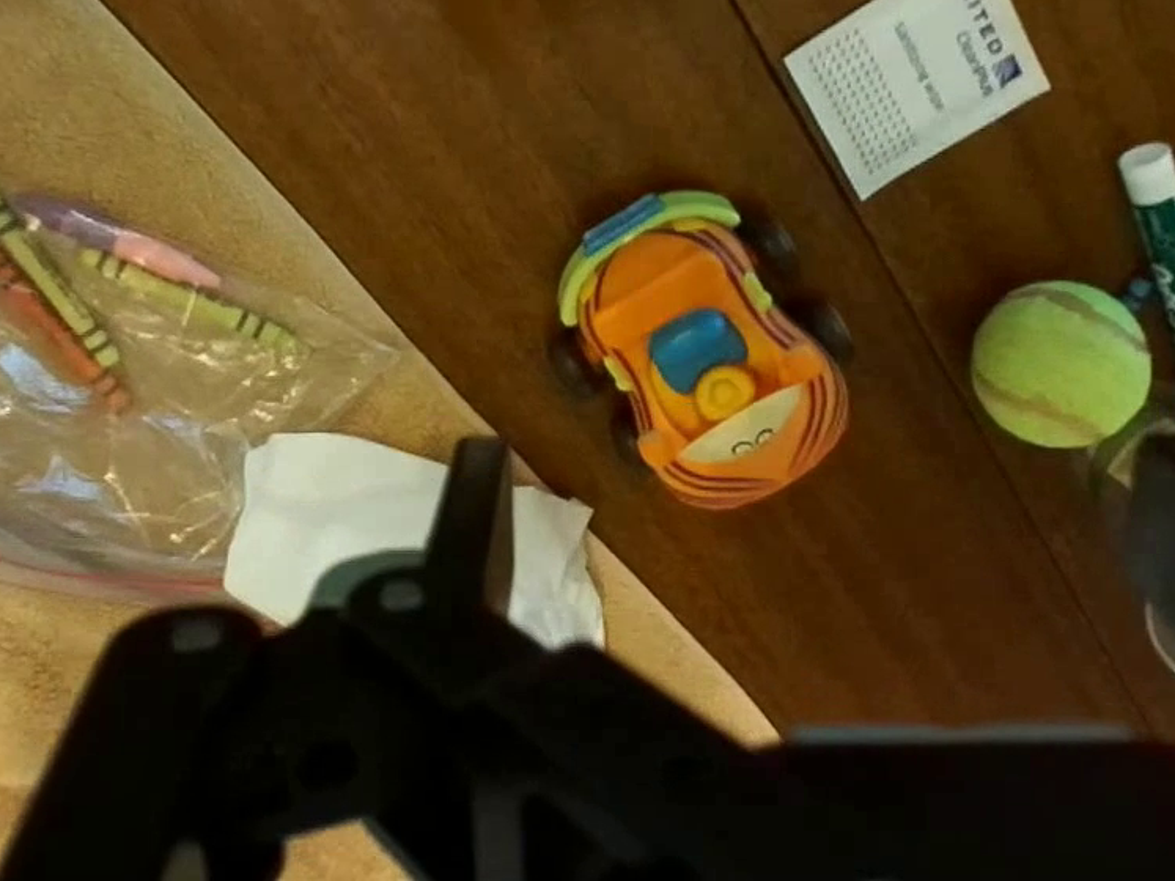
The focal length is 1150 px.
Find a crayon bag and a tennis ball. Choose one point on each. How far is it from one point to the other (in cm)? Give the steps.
Crayon bag: pixel (69, 458), depth ≈ 41.5 cm
Tennis ball: pixel (1059, 362), depth ≈ 41.6 cm
Difference across the image ≈ 35.7 cm
Depth difference = 41.6 − 41.5 = 0.1 cm
Distance = √(difference across the image² + depth difference²) = √(35.7² + 0.1²) = 35.7 cm
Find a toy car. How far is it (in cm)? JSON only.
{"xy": [713, 368], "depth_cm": 40.7}
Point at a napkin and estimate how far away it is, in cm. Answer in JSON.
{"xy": [343, 510], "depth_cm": 42.5}
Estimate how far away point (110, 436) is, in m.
0.420
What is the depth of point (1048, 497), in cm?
49.6
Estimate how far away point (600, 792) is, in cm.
8.2
